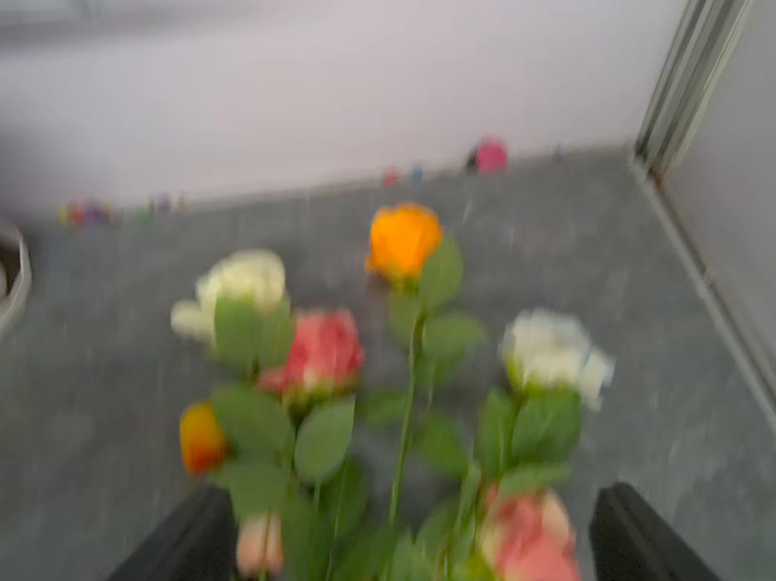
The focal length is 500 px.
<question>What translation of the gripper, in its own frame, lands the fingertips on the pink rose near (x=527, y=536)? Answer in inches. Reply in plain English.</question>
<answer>The displacement from the fingertips to the pink rose near (x=527, y=536) in the end-effector frame is 2.7in right, 7.6in down and 5.0in forward.</answer>
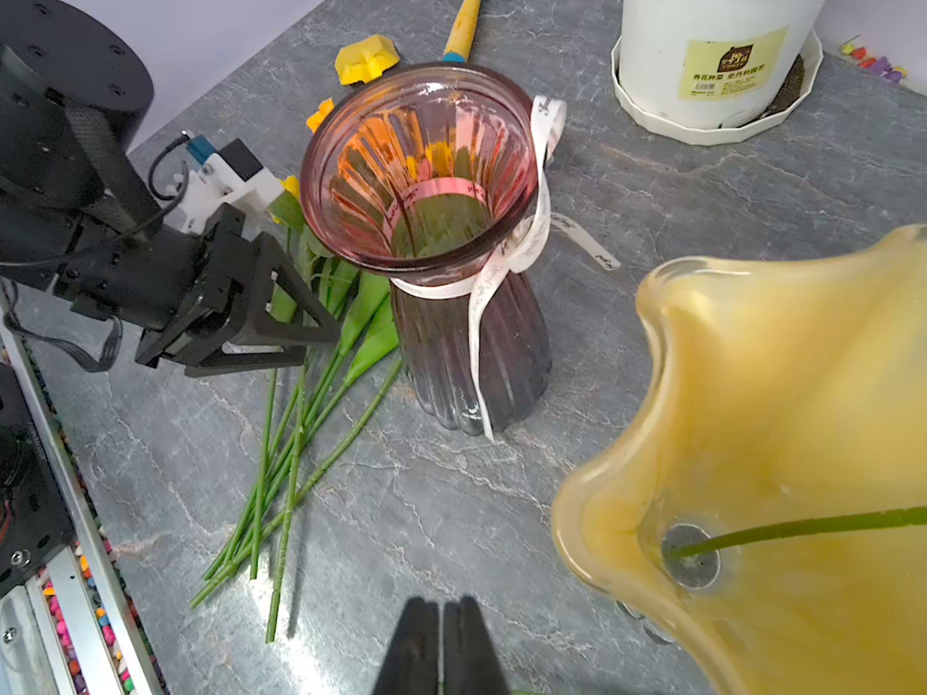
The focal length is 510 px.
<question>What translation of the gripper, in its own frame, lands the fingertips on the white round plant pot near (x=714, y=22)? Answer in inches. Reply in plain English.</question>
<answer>The displacement from the fingertips to the white round plant pot near (x=714, y=22) in the end-effector frame is 7.3in right, 4.5in up and 13.2in forward.</answer>
